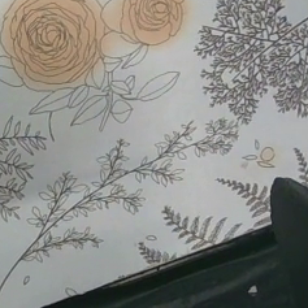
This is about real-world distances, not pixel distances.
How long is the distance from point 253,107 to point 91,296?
11.5cm

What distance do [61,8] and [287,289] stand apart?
190mm

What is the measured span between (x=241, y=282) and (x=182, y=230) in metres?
0.051

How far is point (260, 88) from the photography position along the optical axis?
234 millimetres

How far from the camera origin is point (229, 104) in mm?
229

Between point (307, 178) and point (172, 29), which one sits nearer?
point (172, 29)

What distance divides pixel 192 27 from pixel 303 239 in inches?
4.47

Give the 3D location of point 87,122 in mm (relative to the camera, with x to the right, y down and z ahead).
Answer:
(-27, -13, 206)

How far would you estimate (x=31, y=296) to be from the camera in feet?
0.723

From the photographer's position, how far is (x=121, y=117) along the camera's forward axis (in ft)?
0.693

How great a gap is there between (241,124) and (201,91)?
0.027m

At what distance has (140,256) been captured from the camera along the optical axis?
23.6 cm

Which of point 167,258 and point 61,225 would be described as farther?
point 167,258

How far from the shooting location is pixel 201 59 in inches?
8.56

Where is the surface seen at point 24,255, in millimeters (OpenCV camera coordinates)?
(-55, 42, 213)

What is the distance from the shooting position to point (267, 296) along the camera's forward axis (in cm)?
27.7

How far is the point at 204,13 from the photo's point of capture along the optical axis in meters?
0.211

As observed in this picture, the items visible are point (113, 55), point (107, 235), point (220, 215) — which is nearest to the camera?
point (113, 55)

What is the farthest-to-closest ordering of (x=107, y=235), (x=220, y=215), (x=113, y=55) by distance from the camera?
1. (x=220, y=215)
2. (x=107, y=235)
3. (x=113, y=55)

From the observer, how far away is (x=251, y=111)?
0.772 ft

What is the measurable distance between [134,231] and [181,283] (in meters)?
0.043

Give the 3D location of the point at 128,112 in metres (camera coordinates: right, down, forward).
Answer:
(-0.011, -0.017, 0.211)

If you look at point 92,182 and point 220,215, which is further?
point 220,215
